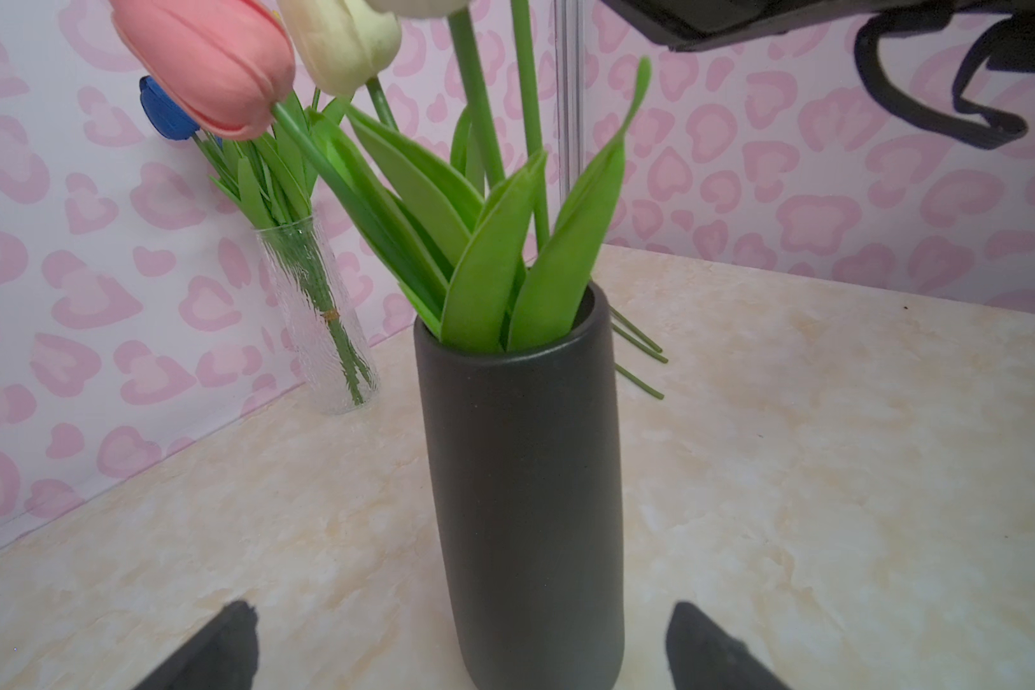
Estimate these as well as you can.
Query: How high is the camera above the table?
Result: The camera is at 278 mm.
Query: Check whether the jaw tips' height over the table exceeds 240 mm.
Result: no
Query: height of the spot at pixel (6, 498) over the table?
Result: Its height is 26 mm.
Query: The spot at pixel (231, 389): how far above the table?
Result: It's 22 mm up.
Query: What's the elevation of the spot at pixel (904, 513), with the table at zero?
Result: It's 0 mm up.
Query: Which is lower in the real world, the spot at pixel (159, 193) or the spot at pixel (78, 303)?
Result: The spot at pixel (78, 303) is lower.
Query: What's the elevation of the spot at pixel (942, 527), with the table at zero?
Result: It's 0 mm up.
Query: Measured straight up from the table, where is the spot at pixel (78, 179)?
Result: It's 265 mm up.
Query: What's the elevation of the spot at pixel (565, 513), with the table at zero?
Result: Its height is 151 mm.
